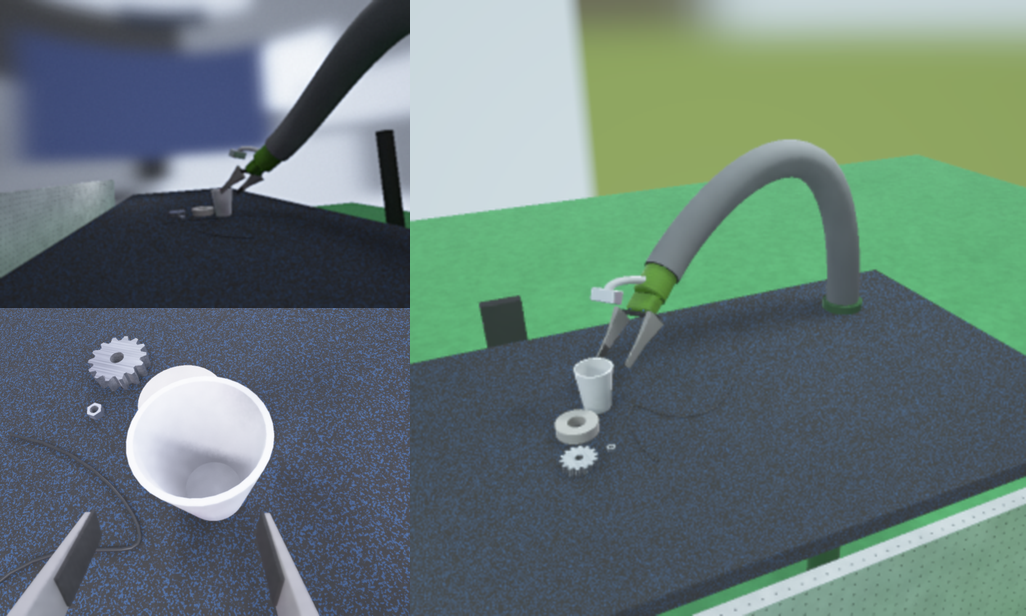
the gear at (122, 369) depth from viewpoint (centimetres): 22.8
the spot at (2, 611) range from camera (centimetres): 16.5
lens-to-spot at (144, 385) distance (centimetres): 23.5
straight-line distance the nut at (94, 409) to the gear at (122, 369) (centimetres): 4.5
